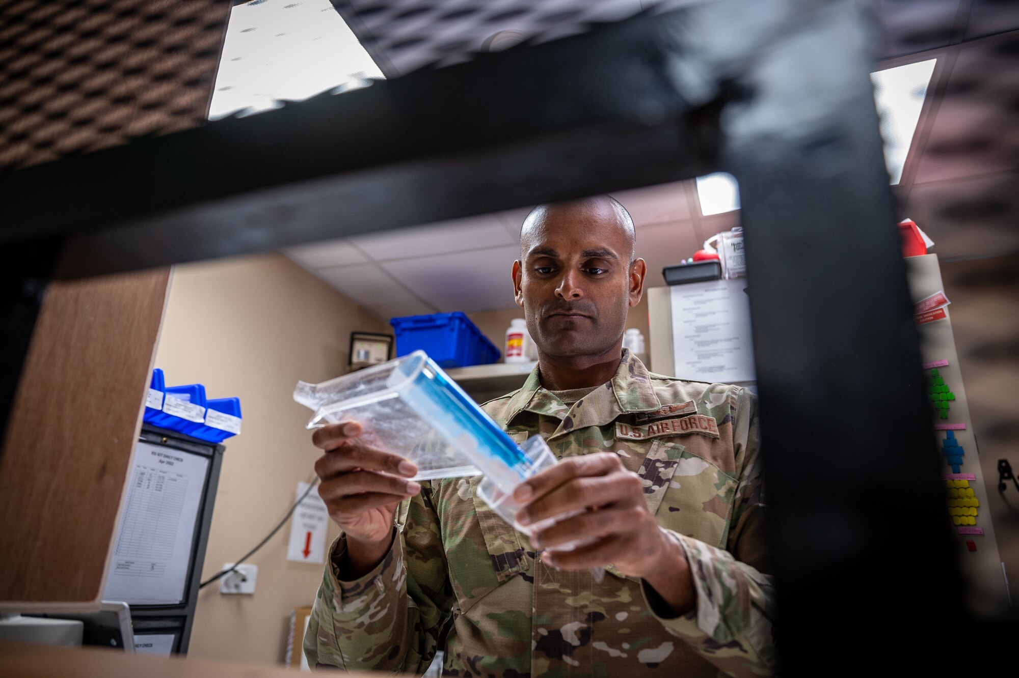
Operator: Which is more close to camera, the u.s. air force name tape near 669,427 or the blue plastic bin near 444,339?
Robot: the u.s. air force name tape
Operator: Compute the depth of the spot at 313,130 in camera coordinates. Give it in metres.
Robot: 0.549 m
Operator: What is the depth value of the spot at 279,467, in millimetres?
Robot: 2140 mm
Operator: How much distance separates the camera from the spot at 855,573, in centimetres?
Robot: 49.3 cm
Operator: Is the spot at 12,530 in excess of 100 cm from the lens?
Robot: nope
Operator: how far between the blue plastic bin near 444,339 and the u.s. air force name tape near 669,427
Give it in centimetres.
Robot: 127.6 cm
